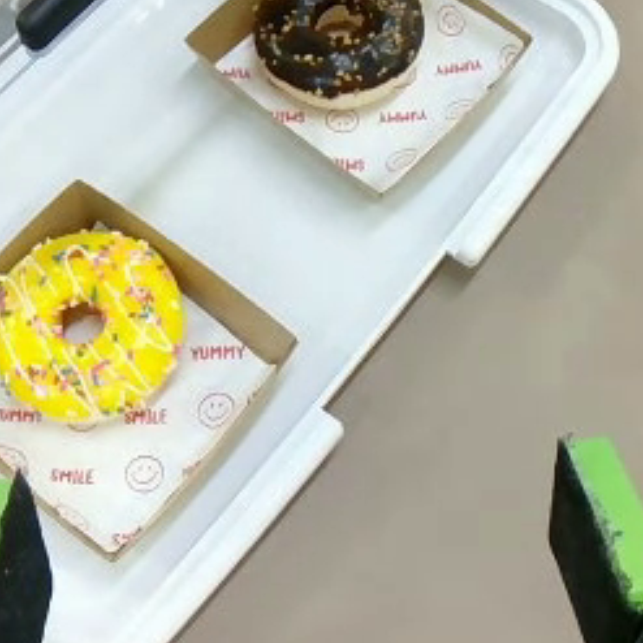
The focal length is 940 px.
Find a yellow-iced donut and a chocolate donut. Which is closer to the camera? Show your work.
Yellow-iced donut: at (110, 279), depth ≈ 43.4 cm
Chocolate donut: at (337, 27), depth ≈ 50.5 cm
Depths: 43.4 < 50.5
Closer: yellow-iced donut
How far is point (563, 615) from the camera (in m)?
0.384
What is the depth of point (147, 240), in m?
0.454
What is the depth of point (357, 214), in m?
0.478
